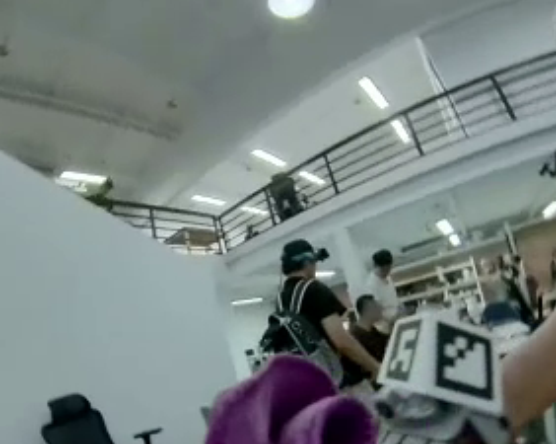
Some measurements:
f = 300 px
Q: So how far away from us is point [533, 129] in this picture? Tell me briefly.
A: Around 2.88 m.
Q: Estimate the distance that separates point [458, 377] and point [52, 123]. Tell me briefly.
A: Estimated: 7.00 m.
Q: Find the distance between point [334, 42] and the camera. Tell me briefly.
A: Approximately 5.16 m.
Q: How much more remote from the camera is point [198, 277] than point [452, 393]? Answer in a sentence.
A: It's 3.10 m farther away.
